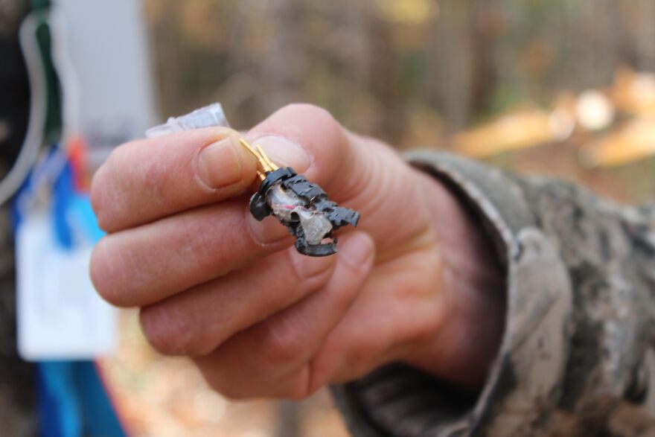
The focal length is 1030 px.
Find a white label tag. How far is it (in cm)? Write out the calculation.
Pixel: (57, 299)
Endpoints: (27, 214), (80, 359)
Size in the image = √((80 − 27)² + (359 − 214)²) = 154 px
Physical size ≈ 8.5 cm
Distance = focal length × physical size ÷ size in the image = 1030 × 8.5 ÷ 154 = 56.9 cm
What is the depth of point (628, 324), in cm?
48.0
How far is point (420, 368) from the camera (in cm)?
50.8
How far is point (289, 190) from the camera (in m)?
0.363
